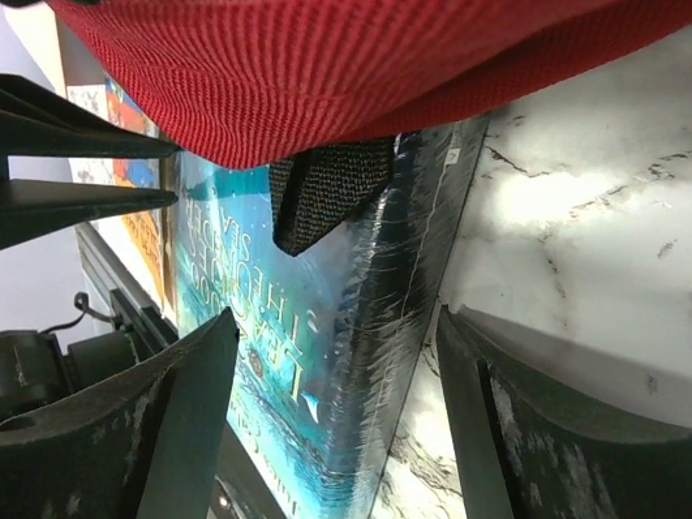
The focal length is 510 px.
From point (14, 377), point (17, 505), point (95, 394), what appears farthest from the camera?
point (14, 377)

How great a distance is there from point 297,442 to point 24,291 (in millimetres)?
662

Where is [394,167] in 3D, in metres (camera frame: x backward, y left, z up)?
(-0.115, -0.011, 0.021)

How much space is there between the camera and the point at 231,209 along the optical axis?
0.647 feet

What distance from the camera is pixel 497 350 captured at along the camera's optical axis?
112 millimetres

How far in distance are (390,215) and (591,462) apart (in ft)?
0.263

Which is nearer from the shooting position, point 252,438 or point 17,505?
point 17,505

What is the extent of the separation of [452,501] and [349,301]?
82mm

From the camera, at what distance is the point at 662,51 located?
90 millimetres

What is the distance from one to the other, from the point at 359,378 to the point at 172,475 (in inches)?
2.73

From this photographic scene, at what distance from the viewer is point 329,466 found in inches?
7.23

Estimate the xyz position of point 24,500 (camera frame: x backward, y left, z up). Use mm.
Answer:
(-57, 36, -27)

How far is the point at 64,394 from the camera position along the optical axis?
441mm

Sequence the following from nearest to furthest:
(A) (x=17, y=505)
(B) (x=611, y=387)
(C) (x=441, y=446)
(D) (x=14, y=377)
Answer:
(A) (x=17, y=505), (B) (x=611, y=387), (C) (x=441, y=446), (D) (x=14, y=377)

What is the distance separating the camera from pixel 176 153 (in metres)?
0.234

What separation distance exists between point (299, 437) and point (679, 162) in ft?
0.501

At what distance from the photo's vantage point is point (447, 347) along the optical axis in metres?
0.139

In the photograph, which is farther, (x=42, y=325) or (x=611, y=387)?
(x=42, y=325)

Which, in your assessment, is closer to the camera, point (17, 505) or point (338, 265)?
point (17, 505)

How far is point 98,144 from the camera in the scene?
207 millimetres

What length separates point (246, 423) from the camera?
24.1 centimetres

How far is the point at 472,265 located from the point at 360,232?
3.3 centimetres

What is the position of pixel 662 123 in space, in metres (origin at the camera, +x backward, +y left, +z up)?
(-0.093, -0.059, 0.025)
